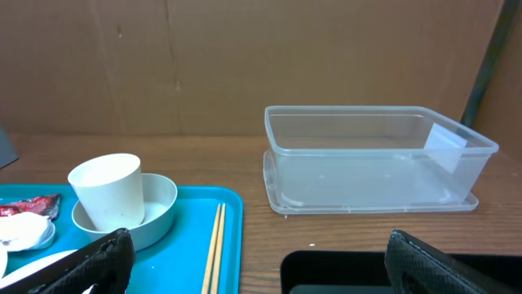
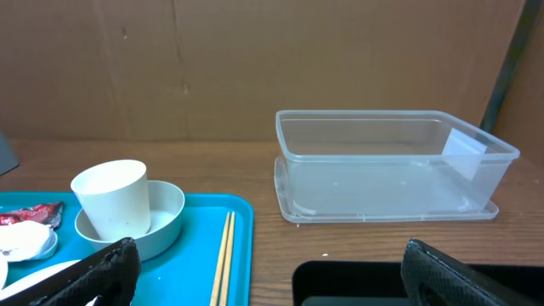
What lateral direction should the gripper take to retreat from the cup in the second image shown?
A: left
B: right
B

